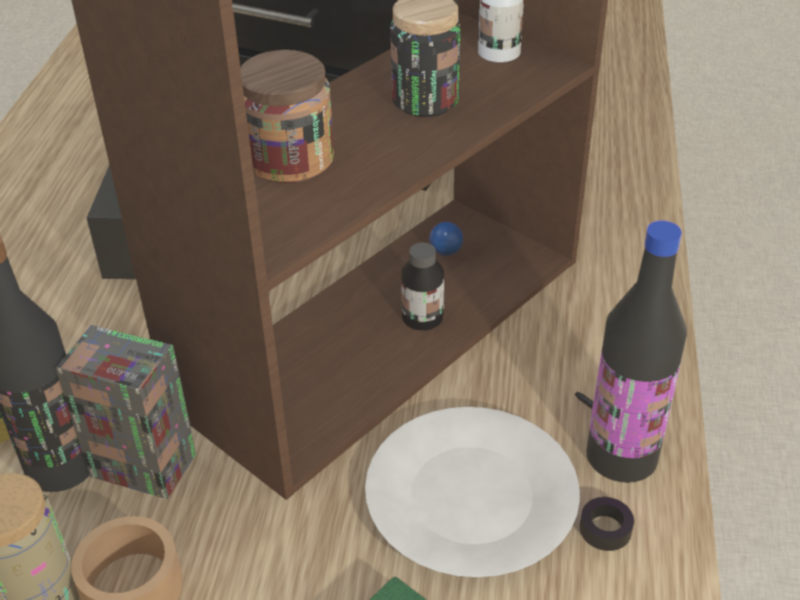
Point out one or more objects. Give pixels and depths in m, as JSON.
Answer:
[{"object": "jar", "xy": [425, 56], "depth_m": 1.060}, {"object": "bottle", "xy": [422, 288], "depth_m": 1.232}]

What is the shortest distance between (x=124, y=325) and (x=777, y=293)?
1621 millimetres

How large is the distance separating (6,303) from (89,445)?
7.48 inches

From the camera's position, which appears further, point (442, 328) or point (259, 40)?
point (259, 40)

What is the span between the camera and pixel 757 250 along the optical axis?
8.301ft

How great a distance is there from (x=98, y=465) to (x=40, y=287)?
0.34m

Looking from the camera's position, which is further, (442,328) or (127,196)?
(442,328)

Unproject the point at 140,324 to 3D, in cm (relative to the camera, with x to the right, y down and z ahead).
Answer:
(-31.5, 3.0, 130.8)

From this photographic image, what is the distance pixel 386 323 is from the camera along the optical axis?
4.221 ft

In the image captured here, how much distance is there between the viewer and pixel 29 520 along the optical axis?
2.980 feet

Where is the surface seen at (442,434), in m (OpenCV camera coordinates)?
(0.046, 0.144, 1.155)

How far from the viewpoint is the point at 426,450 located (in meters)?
1.14

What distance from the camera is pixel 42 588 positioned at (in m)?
0.95

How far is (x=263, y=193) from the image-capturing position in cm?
101.7

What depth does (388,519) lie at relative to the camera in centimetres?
106.8

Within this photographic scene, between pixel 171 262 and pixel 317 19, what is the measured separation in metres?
0.51

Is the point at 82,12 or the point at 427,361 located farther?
the point at 427,361

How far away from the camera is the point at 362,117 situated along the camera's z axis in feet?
3.66
